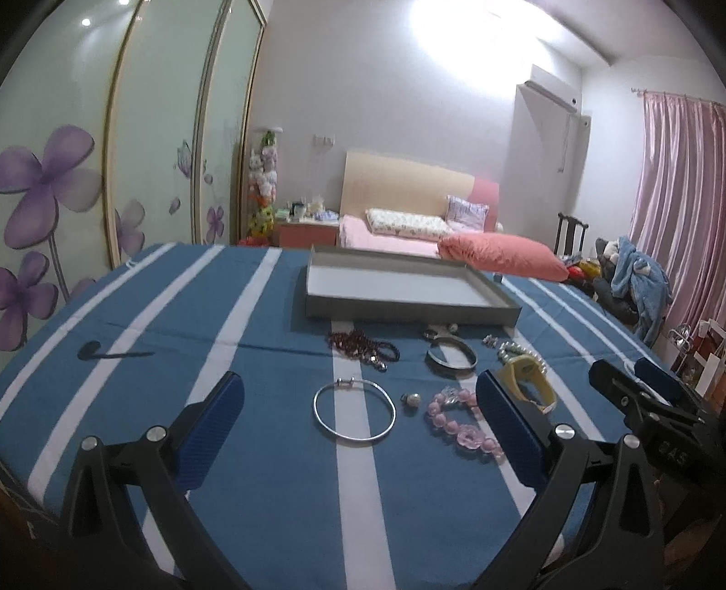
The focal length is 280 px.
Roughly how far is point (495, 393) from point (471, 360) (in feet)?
0.787

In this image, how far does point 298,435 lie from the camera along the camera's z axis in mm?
194

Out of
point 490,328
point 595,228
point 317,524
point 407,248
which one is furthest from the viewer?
point 595,228

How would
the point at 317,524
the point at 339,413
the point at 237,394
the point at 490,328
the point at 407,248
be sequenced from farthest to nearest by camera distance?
the point at 407,248 > the point at 490,328 > the point at 339,413 > the point at 317,524 > the point at 237,394

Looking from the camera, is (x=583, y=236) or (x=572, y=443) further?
(x=583, y=236)

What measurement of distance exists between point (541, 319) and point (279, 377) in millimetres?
456

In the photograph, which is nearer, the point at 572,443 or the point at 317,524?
the point at 572,443

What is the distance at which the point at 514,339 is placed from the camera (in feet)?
1.211

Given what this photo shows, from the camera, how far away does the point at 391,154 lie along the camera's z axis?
7.148 feet

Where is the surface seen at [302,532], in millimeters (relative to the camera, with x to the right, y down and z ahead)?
(-38, 147, 124)

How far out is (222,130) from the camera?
1.482 meters

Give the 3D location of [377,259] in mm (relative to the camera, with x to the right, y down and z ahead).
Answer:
(27, -67, 533)

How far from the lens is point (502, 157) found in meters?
2.259

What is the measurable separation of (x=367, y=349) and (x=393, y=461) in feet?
0.455

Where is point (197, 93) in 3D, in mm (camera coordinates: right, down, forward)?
(-895, -1096, 1021)

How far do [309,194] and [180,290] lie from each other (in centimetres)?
207.5

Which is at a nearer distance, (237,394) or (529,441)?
(529,441)

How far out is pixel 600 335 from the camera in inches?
16.42

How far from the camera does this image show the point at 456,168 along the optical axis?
228.2 cm

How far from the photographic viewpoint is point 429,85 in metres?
1.918

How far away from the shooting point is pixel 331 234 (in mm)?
2064

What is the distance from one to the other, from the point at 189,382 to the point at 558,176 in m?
3.513

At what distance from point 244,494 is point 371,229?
1938mm
